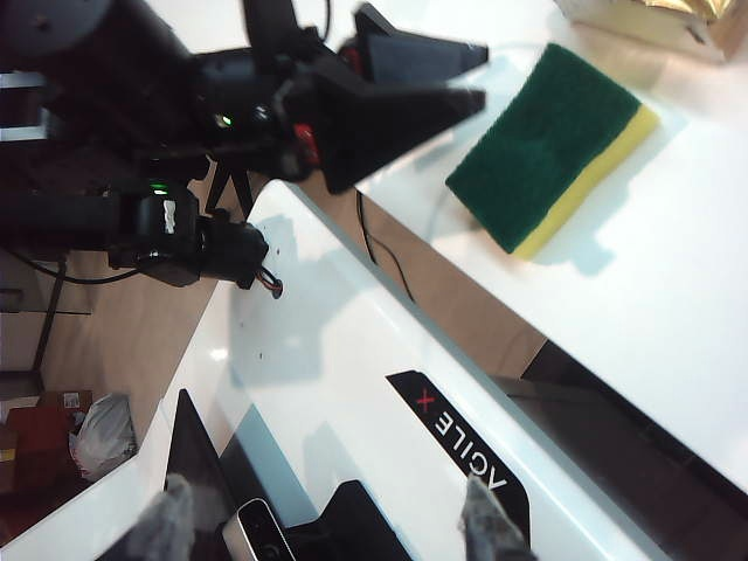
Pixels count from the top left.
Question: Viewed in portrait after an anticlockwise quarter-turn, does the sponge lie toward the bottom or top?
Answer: top

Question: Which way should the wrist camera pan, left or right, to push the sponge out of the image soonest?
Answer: left

